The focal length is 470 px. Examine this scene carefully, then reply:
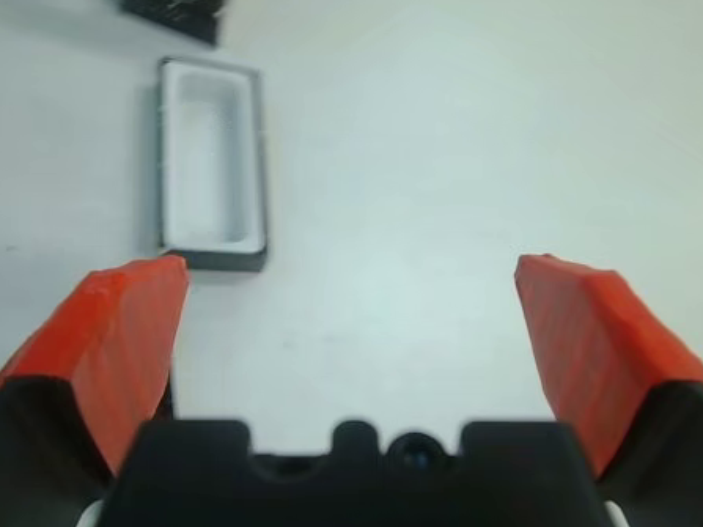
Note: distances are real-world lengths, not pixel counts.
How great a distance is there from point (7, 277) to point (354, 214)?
16.8cm

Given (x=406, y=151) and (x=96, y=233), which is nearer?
(x=96, y=233)

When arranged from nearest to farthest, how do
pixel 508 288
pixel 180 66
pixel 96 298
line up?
pixel 96 298 < pixel 180 66 < pixel 508 288

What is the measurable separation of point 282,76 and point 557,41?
0.26 metres

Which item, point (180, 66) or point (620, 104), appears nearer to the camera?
point (180, 66)

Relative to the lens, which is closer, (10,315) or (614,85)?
(10,315)

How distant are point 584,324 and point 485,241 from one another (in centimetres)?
21.2

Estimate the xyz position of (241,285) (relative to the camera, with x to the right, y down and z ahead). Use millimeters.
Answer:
(-54, 11, 231)

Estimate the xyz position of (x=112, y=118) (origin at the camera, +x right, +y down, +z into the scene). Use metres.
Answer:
(-0.118, -0.071, 0.239)

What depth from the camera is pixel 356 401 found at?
0.755 ft

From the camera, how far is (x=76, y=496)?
0.260 ft

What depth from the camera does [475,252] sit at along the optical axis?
29.5 cm

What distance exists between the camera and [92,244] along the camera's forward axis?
0.697 ft

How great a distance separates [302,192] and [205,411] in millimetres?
127

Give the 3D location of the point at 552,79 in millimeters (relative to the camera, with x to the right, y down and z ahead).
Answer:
(160, -145, 390)

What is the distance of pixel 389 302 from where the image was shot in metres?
0.26

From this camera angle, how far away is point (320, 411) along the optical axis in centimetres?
22.2

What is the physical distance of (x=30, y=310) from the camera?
19.3 centimetres

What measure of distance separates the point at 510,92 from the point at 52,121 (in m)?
0.30

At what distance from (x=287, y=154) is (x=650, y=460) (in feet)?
0.76

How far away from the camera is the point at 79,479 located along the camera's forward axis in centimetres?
7.9

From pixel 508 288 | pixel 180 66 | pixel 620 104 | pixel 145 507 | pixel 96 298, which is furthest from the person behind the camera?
pixel 620 104

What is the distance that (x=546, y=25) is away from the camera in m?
0.41
